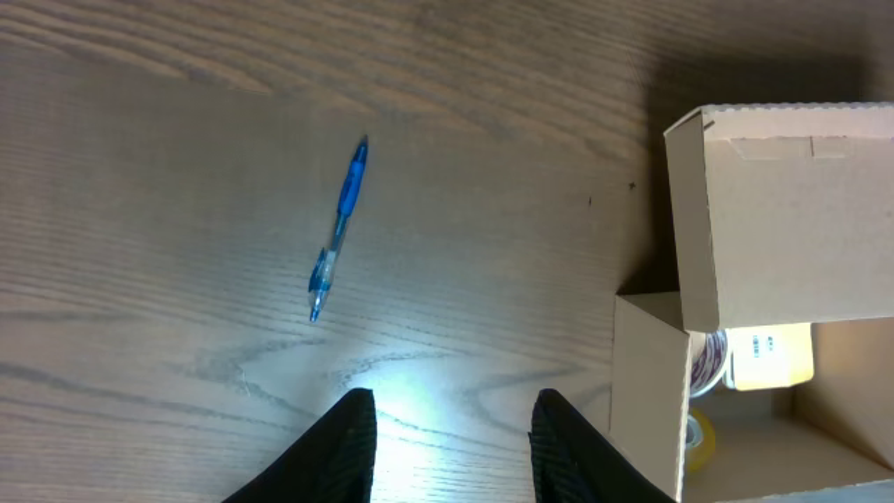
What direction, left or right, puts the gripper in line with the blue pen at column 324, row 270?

Left.

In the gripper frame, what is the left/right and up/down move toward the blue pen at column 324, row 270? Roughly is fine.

Left: 10cm, then down: 9cm.

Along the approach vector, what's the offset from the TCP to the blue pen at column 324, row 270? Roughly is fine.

24cm.

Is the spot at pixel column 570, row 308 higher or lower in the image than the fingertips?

Higher.

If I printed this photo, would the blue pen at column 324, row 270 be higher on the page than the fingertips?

Yes.

